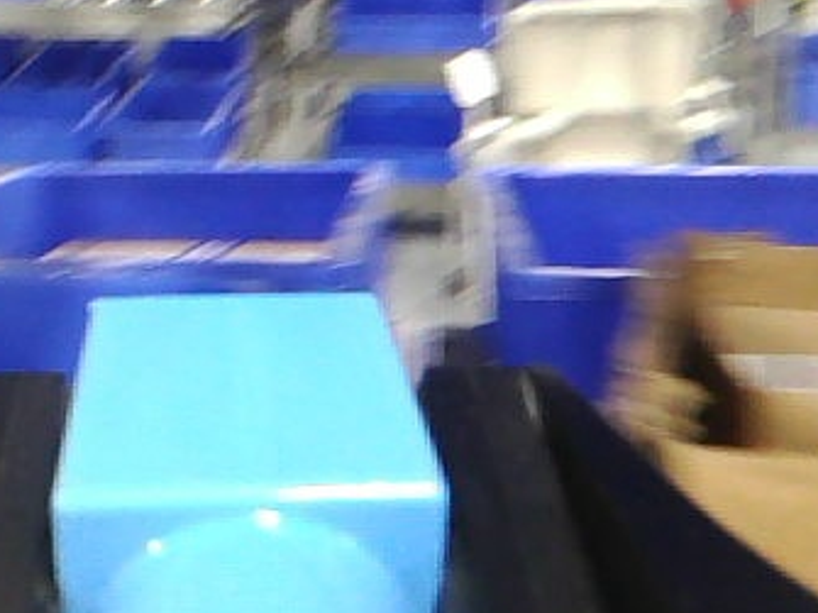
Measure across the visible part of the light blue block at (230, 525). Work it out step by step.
Physical size ≈ 2.8 cm
Endpoints: (54, 525), (443, 525)
Size in the image = 443 - 54 = 389 px
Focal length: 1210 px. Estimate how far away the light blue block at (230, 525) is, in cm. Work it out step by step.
Distance = focal length × physical size / size in the image = 1210 × 2.8 / 389 = 8.7 cm
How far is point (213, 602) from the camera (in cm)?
8.4
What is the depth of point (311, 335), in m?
0.113
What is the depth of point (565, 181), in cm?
99.2
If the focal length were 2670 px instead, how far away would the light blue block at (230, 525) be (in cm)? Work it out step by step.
Distance = focal length × physical size / size in the image = 2670 × 2.8 / 389 = 19.2 cm
